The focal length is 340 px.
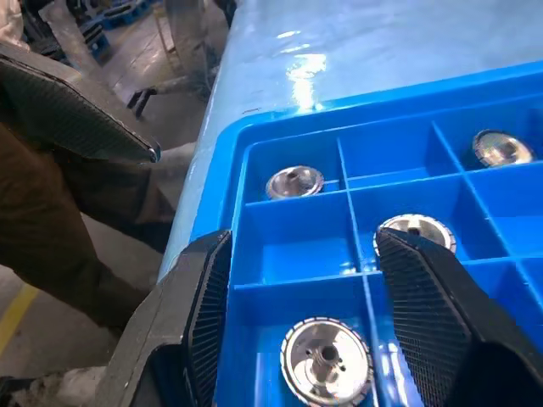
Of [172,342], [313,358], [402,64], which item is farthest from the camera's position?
[402,64]

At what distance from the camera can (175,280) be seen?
0.073 meters

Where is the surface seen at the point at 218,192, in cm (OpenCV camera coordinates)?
(-2.5, -0.5, 17.3)

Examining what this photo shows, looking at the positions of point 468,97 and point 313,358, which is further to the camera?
point 468,97

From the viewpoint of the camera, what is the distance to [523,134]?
0.194 meters

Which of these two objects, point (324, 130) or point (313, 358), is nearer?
point (313, 358)

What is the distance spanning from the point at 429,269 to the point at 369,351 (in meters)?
0.076

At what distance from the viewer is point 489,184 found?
16.5 centimetres

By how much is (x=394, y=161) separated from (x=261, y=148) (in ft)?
0.273

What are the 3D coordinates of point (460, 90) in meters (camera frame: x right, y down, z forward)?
(0.107, -0.062, 0.183)

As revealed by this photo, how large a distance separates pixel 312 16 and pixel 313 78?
0.739ft

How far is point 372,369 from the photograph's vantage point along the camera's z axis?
127 mm

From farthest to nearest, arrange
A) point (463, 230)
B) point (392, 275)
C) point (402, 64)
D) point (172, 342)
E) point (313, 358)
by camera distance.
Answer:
point (402, 64) > point (463, 230) > point (313, 358) > point (392, 275) > point (172, 342)

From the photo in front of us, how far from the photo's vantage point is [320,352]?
0.446 ft

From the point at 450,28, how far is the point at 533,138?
0.250 meters

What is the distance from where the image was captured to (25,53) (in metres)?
0.099

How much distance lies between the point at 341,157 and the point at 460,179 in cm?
6.3

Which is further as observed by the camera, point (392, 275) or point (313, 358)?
point (313, 358)

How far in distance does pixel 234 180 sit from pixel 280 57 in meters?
0.307

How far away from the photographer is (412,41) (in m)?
0.373

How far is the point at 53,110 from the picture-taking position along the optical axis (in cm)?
10.0

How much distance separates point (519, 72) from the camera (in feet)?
0.586

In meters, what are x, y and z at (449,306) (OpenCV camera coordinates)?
(0.037, 0.021, 0.067)
